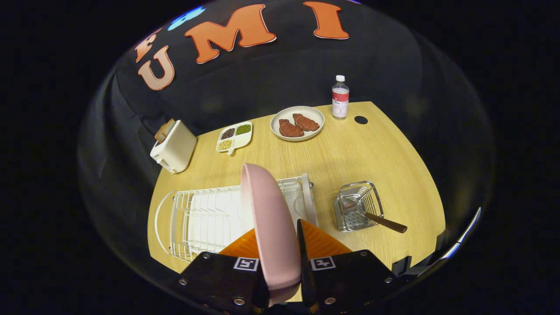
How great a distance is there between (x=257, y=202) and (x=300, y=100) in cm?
62.1

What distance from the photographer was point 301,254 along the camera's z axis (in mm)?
76

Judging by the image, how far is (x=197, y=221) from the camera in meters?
0.33

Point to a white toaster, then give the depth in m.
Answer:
(173, 147), 0.416 m

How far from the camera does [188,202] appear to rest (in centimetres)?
37.3

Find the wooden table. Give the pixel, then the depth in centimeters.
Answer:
[350, 157], 37.9 centimeters

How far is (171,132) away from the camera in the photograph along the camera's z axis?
416mm

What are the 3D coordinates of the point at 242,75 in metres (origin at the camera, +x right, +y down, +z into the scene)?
(-0.176, -0.418, 0.469)

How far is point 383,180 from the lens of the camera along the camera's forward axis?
0.31 metres

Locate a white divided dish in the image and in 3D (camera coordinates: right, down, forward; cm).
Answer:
(234, 136), at (-19.4, -11.7, 52.0)

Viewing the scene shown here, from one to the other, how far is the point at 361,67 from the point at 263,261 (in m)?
0.73

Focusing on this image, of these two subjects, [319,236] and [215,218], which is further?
[215,218]

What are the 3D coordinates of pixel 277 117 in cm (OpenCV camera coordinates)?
(-2.7, -20.3, 53.0)

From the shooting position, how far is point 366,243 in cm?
23.4

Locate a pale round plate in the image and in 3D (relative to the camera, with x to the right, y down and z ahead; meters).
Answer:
[297,123], at (0.046, -0.161, 0.490)

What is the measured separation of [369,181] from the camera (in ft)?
0.76

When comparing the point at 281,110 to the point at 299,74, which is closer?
the point at 299,74

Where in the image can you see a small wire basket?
[356,205]

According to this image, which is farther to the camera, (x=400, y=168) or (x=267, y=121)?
(x=267, y=121)

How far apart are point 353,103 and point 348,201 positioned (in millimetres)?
496

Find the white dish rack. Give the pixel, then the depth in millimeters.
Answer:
(205,218), 336 millimeters

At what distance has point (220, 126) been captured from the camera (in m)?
0.71

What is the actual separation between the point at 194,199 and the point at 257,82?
0.56 meters
